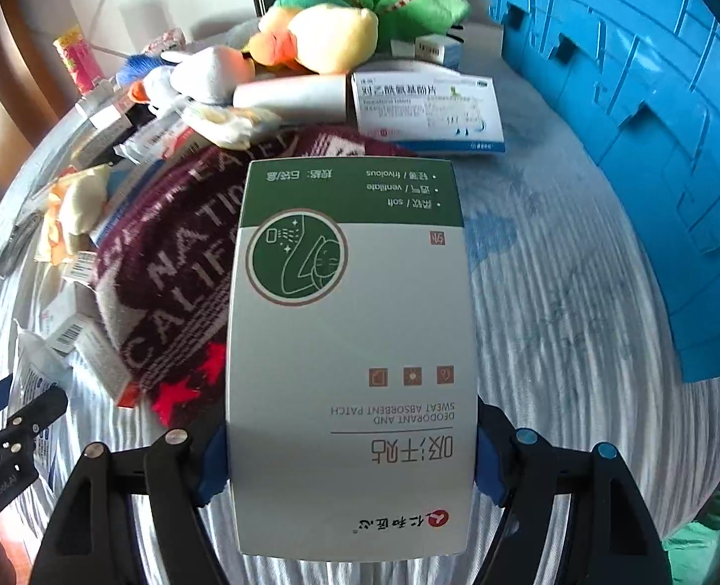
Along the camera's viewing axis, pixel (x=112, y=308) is 13.2 cm out.
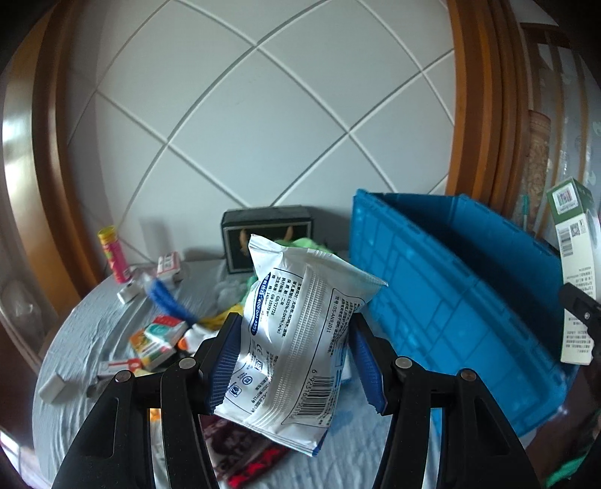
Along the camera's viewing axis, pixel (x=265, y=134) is 63.7 cm out.
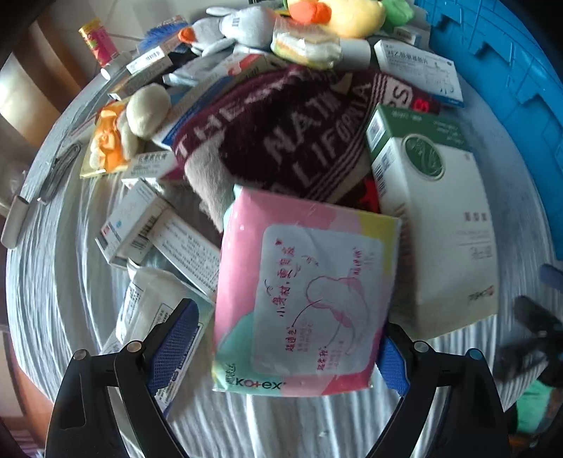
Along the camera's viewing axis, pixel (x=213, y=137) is 11.0 cm out.
